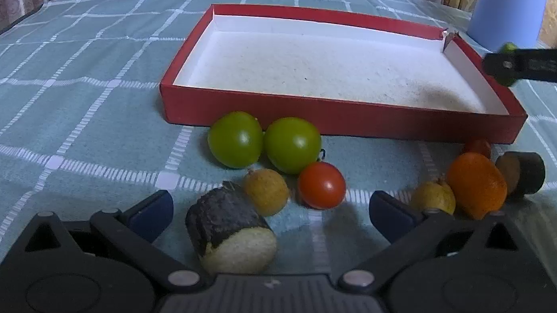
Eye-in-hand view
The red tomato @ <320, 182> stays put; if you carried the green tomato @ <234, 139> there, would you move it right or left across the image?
right
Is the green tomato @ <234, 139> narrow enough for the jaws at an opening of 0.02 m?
no
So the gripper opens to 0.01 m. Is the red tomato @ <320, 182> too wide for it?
yes
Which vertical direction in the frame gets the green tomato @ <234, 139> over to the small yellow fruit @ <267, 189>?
down
